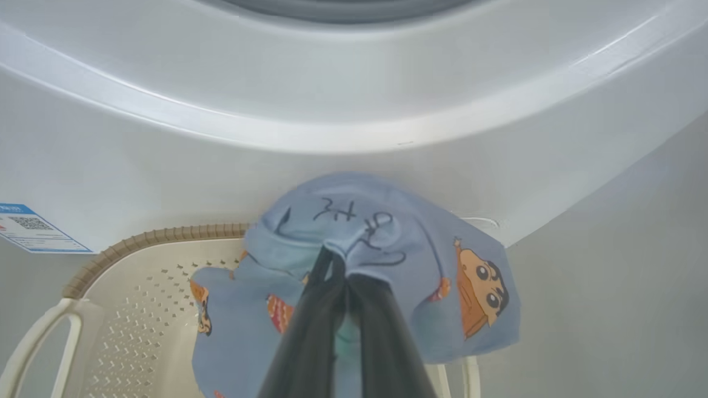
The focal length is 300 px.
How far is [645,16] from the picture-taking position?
0.490 ft

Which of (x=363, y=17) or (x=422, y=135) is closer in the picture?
(x=363, y=17)

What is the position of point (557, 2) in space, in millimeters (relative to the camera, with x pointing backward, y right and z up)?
(-149, 108, 105)

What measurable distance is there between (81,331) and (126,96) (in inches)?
7.24

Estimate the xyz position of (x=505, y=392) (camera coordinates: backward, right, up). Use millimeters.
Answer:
(-345, 175, -224)

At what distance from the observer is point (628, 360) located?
1.259 feet

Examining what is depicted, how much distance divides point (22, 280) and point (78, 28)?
1.154 feet

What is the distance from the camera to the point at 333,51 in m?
0.17

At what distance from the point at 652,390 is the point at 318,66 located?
55.7 centimetres

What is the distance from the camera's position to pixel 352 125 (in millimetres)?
208

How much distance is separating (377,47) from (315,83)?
4.3 cm

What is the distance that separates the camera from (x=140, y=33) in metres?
0.14

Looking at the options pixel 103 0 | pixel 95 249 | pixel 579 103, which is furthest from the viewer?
pixel 95 249

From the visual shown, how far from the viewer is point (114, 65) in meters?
0.16

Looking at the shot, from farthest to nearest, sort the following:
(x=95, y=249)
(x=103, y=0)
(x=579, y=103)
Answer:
(x=95, y=249), (x=579, y=103), (x=103, y=0)

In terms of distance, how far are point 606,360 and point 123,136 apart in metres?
0.57

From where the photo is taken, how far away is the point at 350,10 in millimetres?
145

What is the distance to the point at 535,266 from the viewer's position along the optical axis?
439 mm

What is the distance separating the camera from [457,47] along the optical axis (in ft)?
0.55

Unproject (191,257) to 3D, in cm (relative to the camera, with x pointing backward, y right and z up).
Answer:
(-26.9, -14.7, -5.3)

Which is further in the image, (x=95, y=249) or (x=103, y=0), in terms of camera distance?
(x=95, y=249)

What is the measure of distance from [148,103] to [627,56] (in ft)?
0.93

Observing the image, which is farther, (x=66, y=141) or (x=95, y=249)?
(x=95, y=249)
